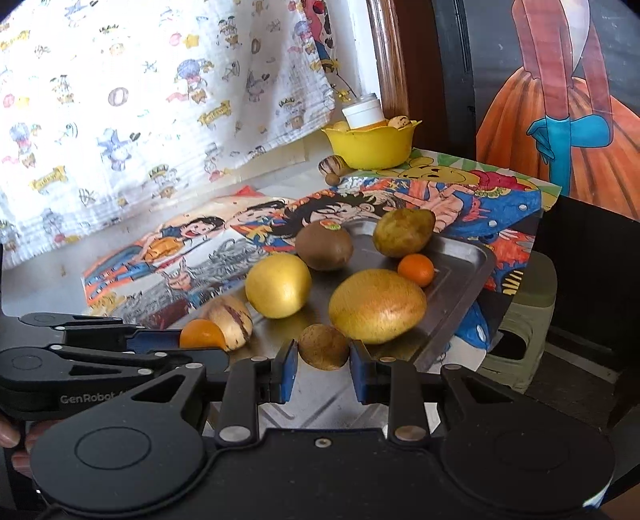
Tell me if the yellow bowl at [372, 150] is farther away than the small brown fruit at [323, 346]. Write 1 for yes and 0 for no. 1
I'm wondering how far the small brown fruit at [323, 346] is from the yellow bowl at [372, 150]. Answer in cm. Answer in a sentence. A straight line from the yellow bowl at [372, 150] to the small brown fruit at [323, 346] would be 53.6cm long.
How far into the scene is the surface at [513, 371], counting from the camera (cm)? Answer in a sentence. The distance between the lens and the surface at [513, 371] is 71.5cm.
Which of the surface at [346, 81] and the mango at [378, 306] is at the front, depth-wise? Answer in a sentence. In the comparison between the surface at [346, 81] and the mango at [378, 306], the closer to the camera is the mango at [378, 306].
Am I right that the surface at [504, 467] is closer to the camera than the surface at [155, 255], or not? Write 1 for yes and 0 for no. 1
